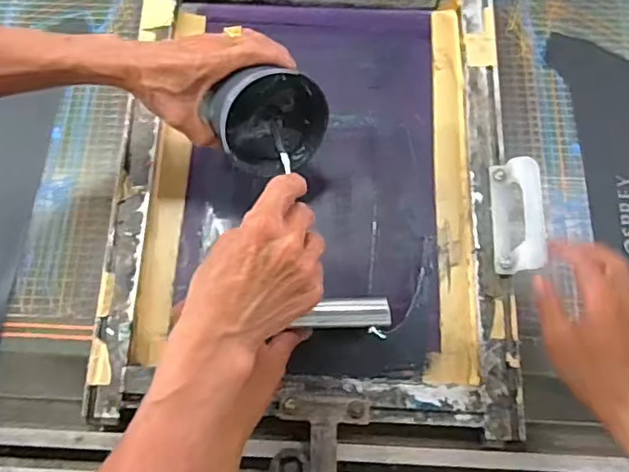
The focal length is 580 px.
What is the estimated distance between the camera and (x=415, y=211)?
66.2cm

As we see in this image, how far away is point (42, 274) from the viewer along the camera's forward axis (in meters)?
0.641

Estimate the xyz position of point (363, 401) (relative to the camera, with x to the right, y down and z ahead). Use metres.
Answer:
(0.047, 0.159, 0.577)

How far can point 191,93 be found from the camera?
52.5cm

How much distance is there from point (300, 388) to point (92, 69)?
14.05 inches

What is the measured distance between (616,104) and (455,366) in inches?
14.70

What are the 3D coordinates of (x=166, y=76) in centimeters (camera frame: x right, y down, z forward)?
(-13.4, -14.4, 51.7)

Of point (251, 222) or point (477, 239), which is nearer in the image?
point (251, 222)

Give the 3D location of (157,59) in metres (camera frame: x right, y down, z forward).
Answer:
(-0.141, -0.158, 0.512)

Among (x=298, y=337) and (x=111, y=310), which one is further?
(x=111, y=310)

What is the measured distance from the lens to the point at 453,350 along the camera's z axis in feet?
2.030

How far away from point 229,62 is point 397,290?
0.964ft

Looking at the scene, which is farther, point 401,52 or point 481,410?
point 401,52

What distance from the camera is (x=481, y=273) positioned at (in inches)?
24.29

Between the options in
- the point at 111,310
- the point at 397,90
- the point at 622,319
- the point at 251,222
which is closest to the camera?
the point at 251,222

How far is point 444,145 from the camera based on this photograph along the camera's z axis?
68.3 cm

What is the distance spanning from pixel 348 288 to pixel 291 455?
0.574 ft

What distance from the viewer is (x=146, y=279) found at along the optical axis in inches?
24.54

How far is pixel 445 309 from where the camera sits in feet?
2.074

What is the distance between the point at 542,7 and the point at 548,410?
0.501 metres

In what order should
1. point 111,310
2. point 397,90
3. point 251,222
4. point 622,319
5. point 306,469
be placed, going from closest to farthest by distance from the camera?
point 251,222 < point 622,319 < point 306,469 < point 111,310 < point 397,90

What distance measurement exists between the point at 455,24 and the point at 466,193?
0.221 meters

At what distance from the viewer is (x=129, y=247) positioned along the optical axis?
620mm
